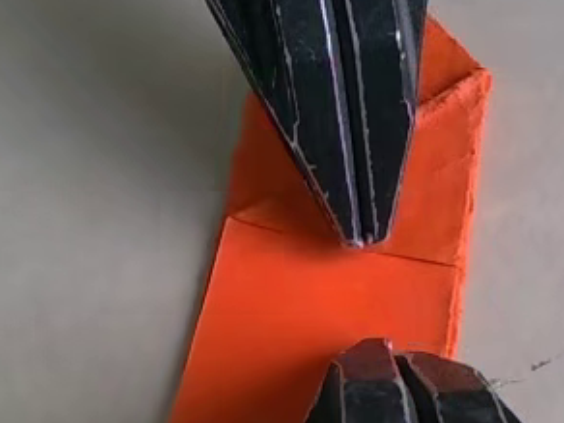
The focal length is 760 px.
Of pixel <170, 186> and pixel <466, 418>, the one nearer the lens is pixel <466, 418>.
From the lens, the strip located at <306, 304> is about 10.8 centimeters away.
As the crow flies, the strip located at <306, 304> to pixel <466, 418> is 3.9 centimeters.
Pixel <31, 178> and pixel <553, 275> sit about 8.2 centimeters from each other.
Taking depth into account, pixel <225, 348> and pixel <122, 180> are 3.3 centimeters apart.
